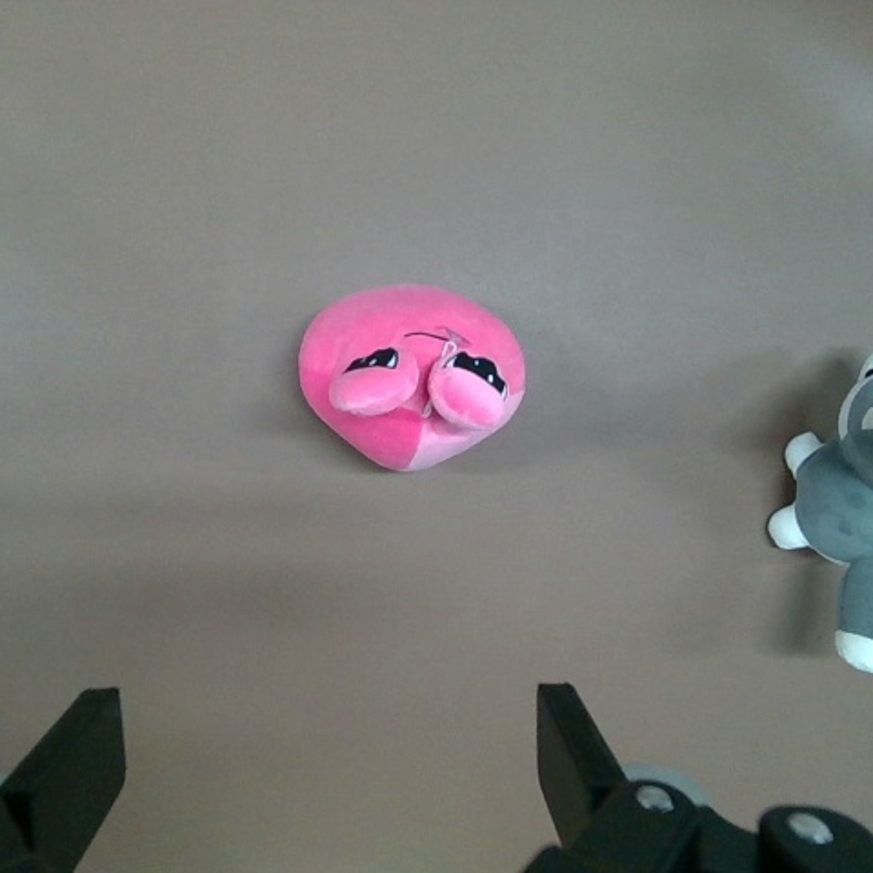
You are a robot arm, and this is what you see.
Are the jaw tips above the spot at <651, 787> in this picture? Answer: Yes.
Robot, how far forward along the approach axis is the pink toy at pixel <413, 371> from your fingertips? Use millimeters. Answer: I'd say 311 millimeters.
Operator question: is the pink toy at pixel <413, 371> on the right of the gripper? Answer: yes
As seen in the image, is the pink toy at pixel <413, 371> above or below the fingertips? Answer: In the image, the pink toy at pixel <413, 371> is above the fingertips.
